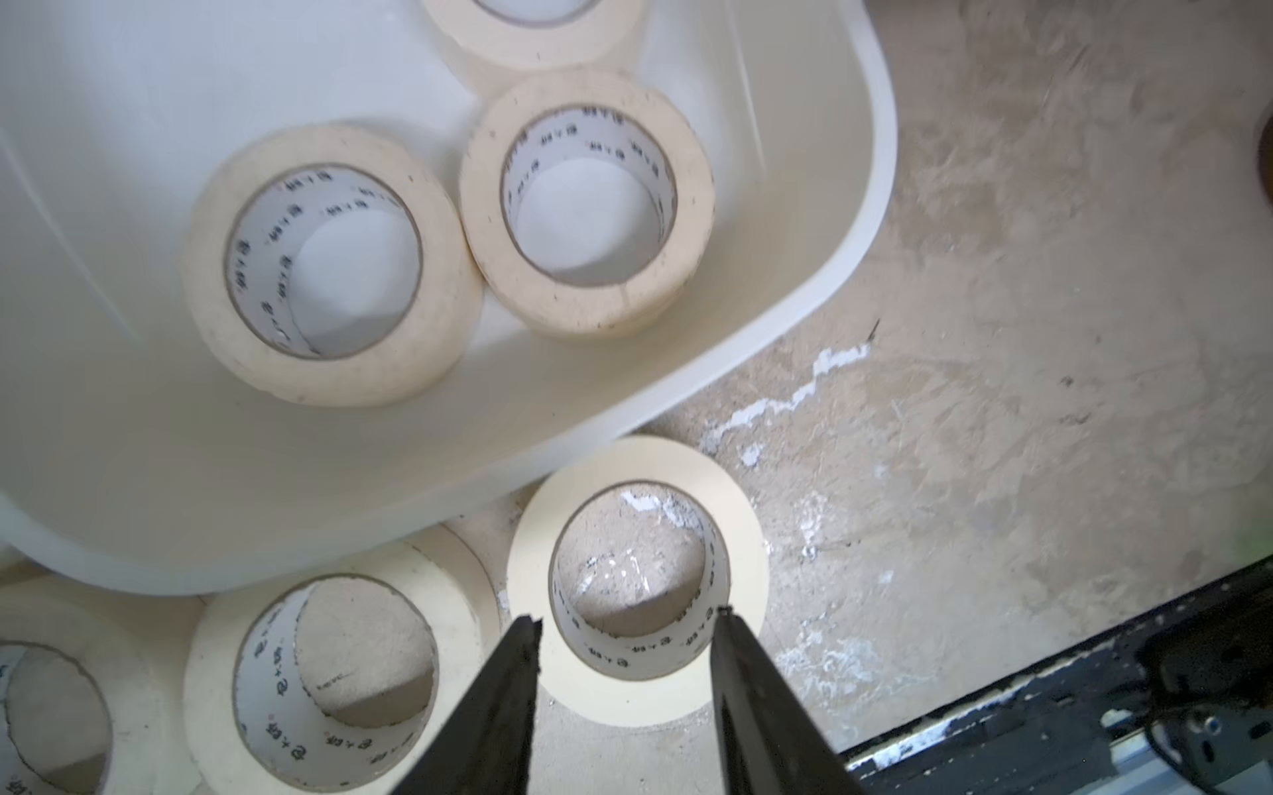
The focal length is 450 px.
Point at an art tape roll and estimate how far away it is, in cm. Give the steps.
Pixel: (572, 114)
Edges: (587, 69), (587, 336)
Size in pixels = 336 - 69 = 267 px
True size: about 11.7 cm
Depth = focal length * true size / size in pixels = 450 * 11.7 / 267 = 19.7 cm
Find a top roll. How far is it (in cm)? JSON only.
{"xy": [497, 48], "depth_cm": 20.4}
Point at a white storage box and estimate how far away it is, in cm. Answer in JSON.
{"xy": [179, 484], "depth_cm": 16.8}
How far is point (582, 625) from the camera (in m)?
0.220
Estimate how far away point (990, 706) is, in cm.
24.3
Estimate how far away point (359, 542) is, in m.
0.134
